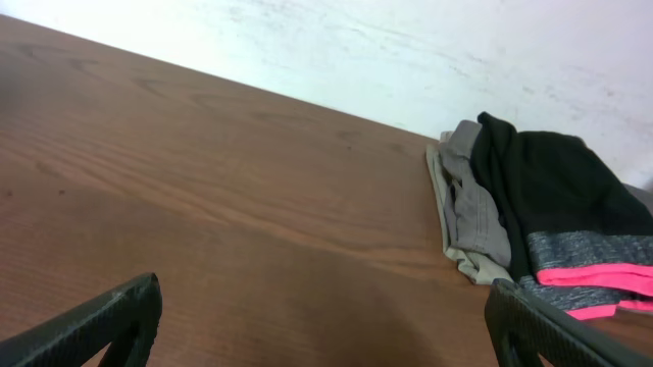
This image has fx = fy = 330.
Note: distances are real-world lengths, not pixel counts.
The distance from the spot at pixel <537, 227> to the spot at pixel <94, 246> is 407 millimetres.
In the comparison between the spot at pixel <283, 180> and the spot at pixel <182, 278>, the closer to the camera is the spot at pixel <182, 278>.
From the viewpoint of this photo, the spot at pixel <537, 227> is 327 millimetres away.
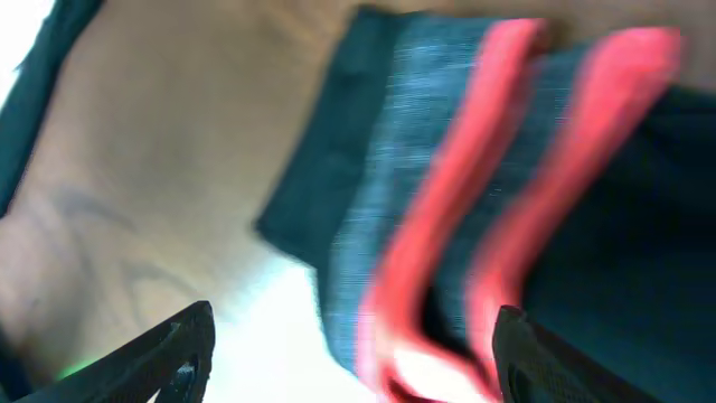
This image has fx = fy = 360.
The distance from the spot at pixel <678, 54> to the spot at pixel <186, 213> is 300 millimetres.
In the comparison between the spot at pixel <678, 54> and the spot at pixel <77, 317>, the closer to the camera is the spot at pixel <678, 54>.
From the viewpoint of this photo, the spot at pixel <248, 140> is 246 millimetres away.
